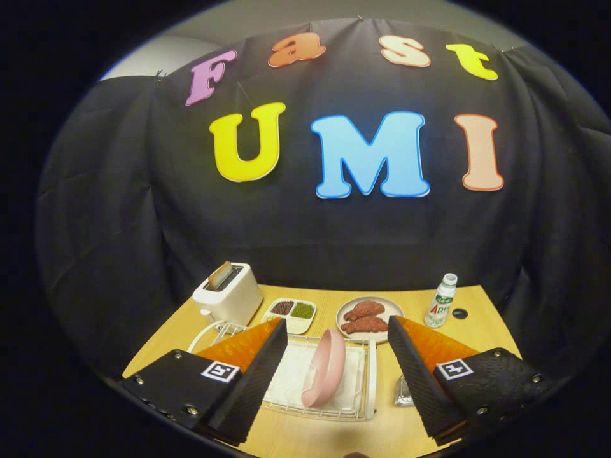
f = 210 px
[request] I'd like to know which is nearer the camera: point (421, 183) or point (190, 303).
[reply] point (421, 183)
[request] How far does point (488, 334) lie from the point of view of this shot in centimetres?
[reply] 32.3 cm
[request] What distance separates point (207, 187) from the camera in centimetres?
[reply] 72.6 cm
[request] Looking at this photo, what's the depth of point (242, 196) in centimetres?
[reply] 70.5 cm
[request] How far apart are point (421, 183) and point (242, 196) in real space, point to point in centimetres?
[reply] 57.9 cm
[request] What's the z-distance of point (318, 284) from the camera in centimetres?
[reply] 73.7 cm
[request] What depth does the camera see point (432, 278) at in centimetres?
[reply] 60.0 cm
